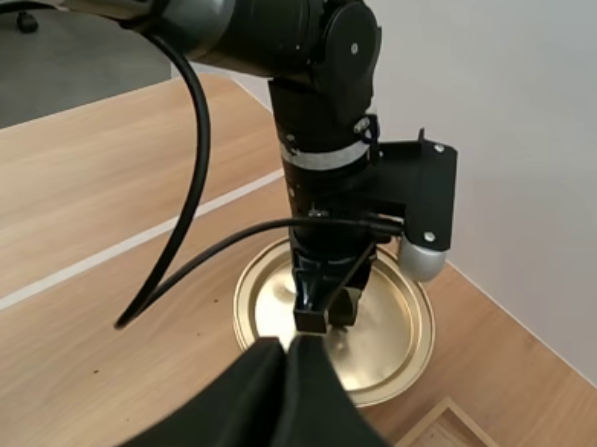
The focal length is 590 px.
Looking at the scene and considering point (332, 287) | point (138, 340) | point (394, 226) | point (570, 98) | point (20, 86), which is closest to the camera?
point (394, 226)

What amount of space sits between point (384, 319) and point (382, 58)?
10.74 inches

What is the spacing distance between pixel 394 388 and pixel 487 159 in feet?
0.786

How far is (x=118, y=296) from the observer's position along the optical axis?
0.565m

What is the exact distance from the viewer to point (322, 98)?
13.05 inches

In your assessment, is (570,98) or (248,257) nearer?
(570,98)

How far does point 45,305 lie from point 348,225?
1.018 ft

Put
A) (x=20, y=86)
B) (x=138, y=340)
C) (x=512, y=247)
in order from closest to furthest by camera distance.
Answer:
(x=138, y=340) → (x=512, y=247) → (x=20, y=86)

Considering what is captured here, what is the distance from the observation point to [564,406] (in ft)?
1.807

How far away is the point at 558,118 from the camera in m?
0.482

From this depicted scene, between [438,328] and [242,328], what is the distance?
0.721 feet

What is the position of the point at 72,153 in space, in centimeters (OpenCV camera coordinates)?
(-25.1, -7.9, 68.4)

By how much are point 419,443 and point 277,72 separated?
34.2 centimetres

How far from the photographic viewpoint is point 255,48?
0.946 ft

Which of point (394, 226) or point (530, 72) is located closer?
point (394, 226)

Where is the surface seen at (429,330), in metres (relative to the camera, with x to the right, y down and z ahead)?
(0.112, 0.091, 0.499)

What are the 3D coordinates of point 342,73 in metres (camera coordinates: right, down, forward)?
(0.025, -0.083, 0.325)

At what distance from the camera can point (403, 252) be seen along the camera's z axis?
1.206 feet

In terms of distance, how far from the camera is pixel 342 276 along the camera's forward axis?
40.5cm

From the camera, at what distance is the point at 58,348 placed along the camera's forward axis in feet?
1.714

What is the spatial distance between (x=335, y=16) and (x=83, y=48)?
1953 millimetres

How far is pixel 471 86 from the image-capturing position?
53.5 centimetres

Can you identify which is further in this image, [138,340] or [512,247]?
[512,247]
